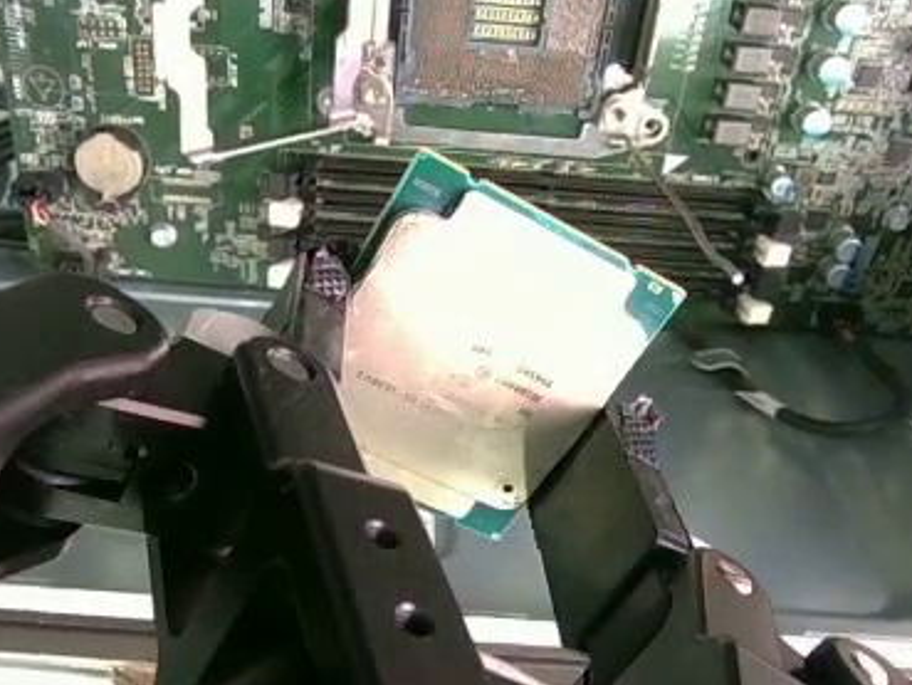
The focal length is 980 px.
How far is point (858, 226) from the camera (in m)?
0.304
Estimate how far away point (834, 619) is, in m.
0.222
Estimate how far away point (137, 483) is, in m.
0.115
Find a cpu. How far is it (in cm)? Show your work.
Location: (505, 357)
Edge pixels: (355, 286), (592, 418)
Size in the image = √((592 − 355)² + (418 − 286)²) = 271 px
Real size ≈ 4.3 cm
Distance from the camera = focal length × real size ÷ size in the image = 980 × 4.3 ÷ 271 = 15.5 cm
